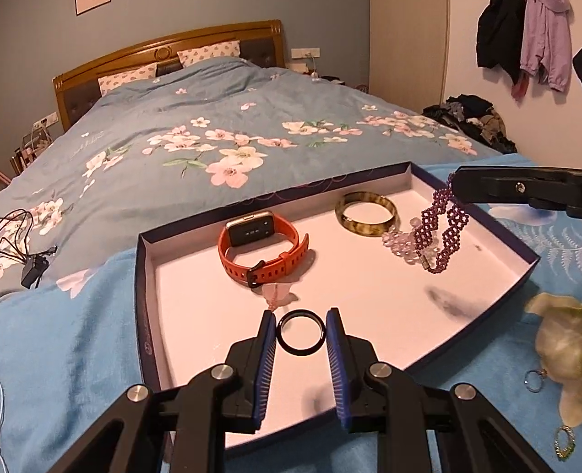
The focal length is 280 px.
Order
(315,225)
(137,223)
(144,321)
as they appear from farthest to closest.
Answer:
(137,223) → (315,225) → (144,321)

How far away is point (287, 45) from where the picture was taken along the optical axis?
1903mm

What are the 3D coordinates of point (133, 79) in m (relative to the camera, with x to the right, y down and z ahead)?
(-1.050, -1.052, 1.451)

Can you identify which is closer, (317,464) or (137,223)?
(317,464)

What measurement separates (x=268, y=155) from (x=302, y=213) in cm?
29.7

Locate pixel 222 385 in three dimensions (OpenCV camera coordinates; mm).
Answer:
(-20, 43, 72)

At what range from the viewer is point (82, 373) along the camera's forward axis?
14.3cm

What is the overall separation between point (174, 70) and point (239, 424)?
210.0 cm

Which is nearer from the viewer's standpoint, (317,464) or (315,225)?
(317,464)

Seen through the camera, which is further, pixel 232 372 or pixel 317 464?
pixel 317 464

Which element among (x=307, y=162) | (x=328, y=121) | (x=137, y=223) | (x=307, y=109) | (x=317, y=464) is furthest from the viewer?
(x=307, y=109)

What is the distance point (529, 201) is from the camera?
4.02 inches

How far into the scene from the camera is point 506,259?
20.4 cm

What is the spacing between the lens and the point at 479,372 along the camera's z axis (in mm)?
137

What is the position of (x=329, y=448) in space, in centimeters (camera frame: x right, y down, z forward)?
(2.0, 11.2, 11.7)

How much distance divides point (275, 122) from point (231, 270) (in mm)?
724

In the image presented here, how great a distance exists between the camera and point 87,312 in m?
0.182

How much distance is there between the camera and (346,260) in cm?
22.4

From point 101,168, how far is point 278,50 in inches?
72.29

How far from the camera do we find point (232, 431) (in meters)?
0.066

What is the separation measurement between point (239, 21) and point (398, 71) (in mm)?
1330

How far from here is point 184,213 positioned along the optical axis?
0.402 meters

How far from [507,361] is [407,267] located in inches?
4.40
